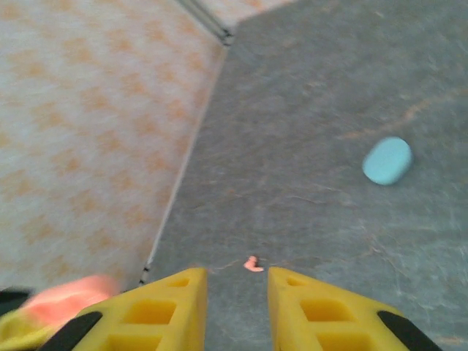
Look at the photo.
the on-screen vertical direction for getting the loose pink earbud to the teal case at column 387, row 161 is up
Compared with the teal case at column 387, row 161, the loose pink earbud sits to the left in the photo.
